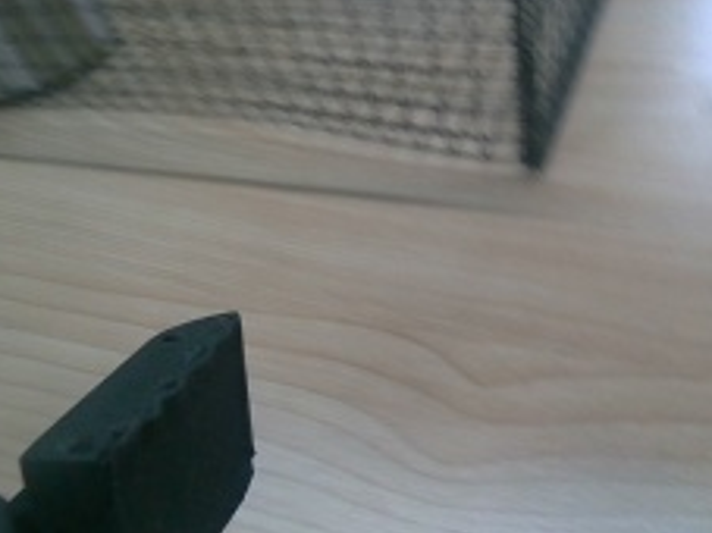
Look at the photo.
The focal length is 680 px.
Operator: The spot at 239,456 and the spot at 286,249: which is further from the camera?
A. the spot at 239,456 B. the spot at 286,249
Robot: B
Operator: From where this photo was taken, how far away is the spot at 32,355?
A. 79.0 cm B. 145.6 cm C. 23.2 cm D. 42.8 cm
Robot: C
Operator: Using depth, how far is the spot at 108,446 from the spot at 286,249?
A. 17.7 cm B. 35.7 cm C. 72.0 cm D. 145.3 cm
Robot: A
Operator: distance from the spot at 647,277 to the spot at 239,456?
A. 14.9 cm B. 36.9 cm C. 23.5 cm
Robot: A
